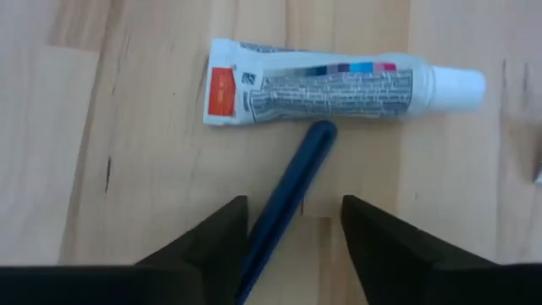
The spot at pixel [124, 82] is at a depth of 10.3cm.
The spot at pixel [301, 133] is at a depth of 10.6cm.
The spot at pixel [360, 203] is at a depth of 9.5cm.
